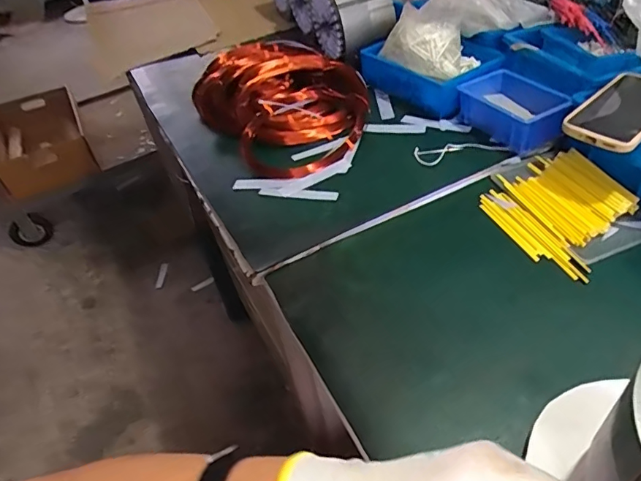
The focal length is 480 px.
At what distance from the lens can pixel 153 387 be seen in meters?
1.400

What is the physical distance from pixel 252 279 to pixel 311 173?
0.196 meters

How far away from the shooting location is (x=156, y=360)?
55.91 inches

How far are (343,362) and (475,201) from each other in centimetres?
28.3

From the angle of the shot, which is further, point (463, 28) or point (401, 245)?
point (463, 28)

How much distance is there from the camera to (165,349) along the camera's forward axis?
142.4 centimetres

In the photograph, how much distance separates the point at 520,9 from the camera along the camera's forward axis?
2.423ft

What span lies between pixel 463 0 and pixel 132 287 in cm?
131.3

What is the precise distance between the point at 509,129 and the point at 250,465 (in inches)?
21.81

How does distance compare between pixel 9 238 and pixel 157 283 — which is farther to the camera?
pixel 9 238

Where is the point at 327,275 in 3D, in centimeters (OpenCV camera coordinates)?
(0.9, 3.9, 54.2)

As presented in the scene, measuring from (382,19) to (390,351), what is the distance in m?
0.625

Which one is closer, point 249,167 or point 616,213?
point 616,213

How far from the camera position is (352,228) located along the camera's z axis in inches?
23.16

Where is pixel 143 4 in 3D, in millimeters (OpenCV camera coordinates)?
(-510, -685, 1419)

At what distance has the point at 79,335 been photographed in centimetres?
156.8

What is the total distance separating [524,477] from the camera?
0.211m

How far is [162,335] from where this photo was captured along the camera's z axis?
1.442 metres

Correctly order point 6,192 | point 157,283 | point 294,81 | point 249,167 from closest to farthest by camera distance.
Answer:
point 249,167 < point 294,81 < point 157,283 < point 6,192

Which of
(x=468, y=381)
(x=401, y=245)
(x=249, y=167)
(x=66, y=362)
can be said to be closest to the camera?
(x=468, y=381)

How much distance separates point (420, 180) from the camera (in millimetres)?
638

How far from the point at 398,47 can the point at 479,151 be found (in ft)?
0.771

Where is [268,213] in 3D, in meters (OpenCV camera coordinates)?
(-0.066, -0.034, 0.623)
